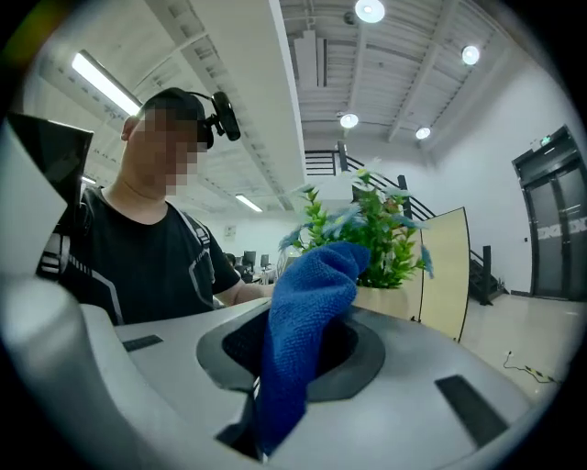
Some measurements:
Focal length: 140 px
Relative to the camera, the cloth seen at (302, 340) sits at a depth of 6.2 centimeters.
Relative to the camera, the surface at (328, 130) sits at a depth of 438.1 centimeters.
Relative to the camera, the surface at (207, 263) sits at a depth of 31.6 centimeters.
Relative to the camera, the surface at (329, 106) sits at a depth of 344.7 centimeters.
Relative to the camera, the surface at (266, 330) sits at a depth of 7.9 centimeters.
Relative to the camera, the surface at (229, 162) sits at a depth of 253.3 centimeters.
